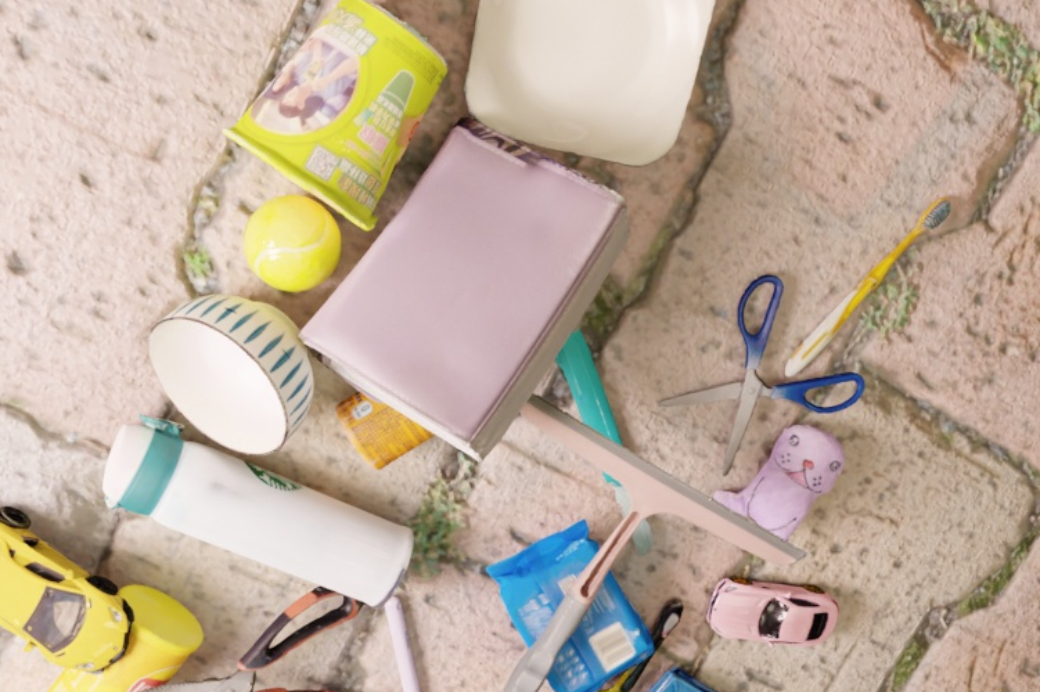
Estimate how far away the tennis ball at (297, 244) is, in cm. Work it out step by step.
Opposite edges: (242, 244), (341, 244)
Actual size parallel to the image plane ≈ 6.8 cm
Size in the image = 341 − 242 = 99 px
Focal length ≈ 1270 px
Distance from the camera = focal length × actual size / size in the image = 1270 × 6.8 / 99 = 87.2 cm
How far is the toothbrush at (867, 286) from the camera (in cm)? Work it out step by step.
Opposite edges: (951, 199), (784, 376)
Actual size parallel to the image plane ≈ 19.6 cm
Size in the image = √((951 − 784)² + (376 − 199)²) = 243 px
Distance from the camera = focal length × actual size / size in the image = 1270 × 19.6 / 243 = 102.4 cm
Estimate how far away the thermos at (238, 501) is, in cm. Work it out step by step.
Opposite edges: (109, 450), (408, 565)
Actual size parallel to the image plane ≈ 23.6 cm
Size in the image = √((408 − 109)² + (565 − 450)²) = 320 px
Distance from the camera = focal length × actual size / size in the image = 1270 × 23.6 / 320 = 93.7 cm
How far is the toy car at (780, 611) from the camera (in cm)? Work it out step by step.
Opposite edges: (707, 605), (837, 619)
Actual size parallel to the image plane ≈ 11.5 cm
Size in the image = √((837 − 707)² + (619 − 605)²) = 131 px
Distance from the camera = focal length × actual size / size in the image = 1270 × 11.5 / 131 = 111.5 cm
